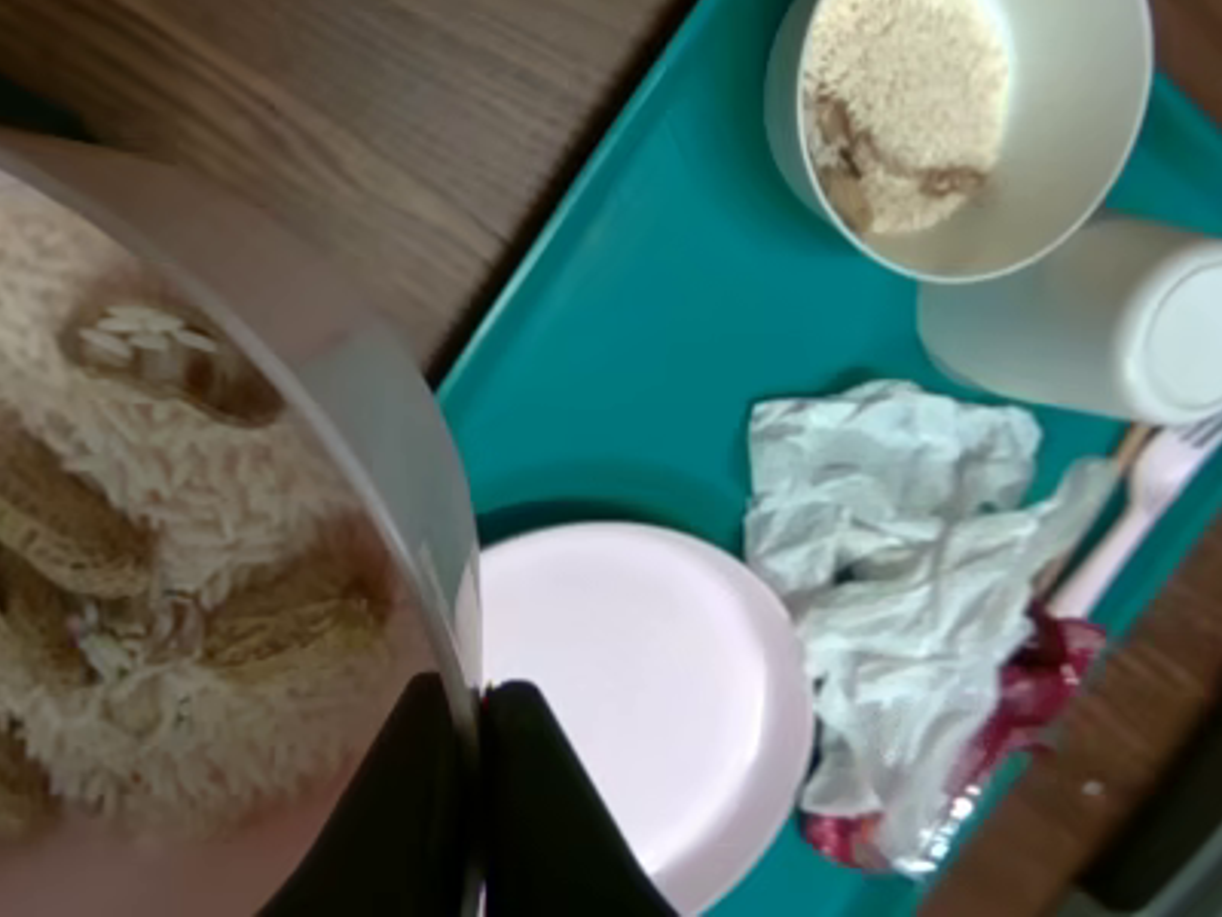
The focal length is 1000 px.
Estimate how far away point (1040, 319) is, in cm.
31.0
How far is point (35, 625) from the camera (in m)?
0.114
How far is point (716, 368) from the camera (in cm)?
35.2
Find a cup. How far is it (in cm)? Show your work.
Position in the image: (1125, 331)
Edge pixels: (1082, 408), (1116, 215)
Apparent span = sqrt((1116 - 1082)^2 + (408 - 215)^2) = 196 px
Real span: about 6.1 cm
Depth = focal length * real span / apparent span = 1000 * 6.1 / 196 = 31.1 cm
